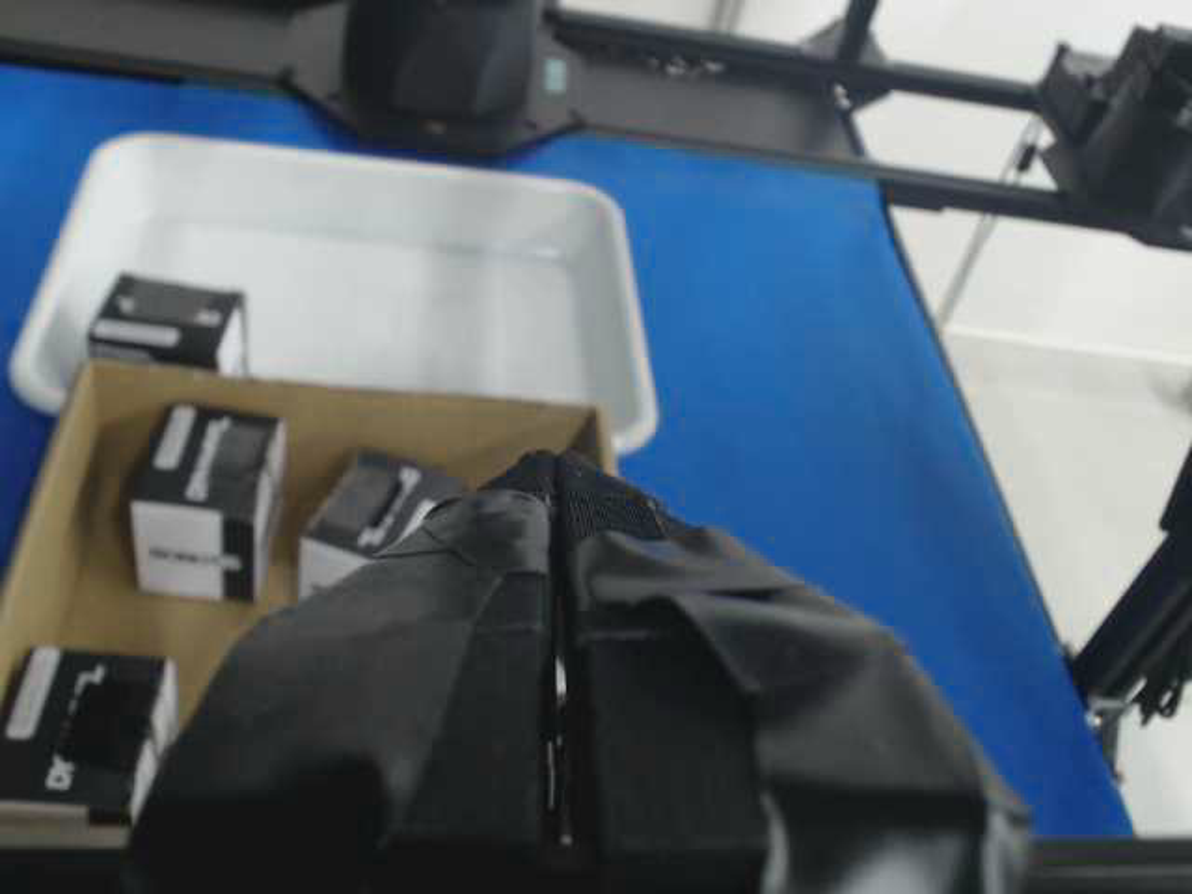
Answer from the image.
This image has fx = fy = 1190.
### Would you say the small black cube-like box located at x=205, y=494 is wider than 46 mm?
Yep

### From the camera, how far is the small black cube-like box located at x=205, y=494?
449 mm

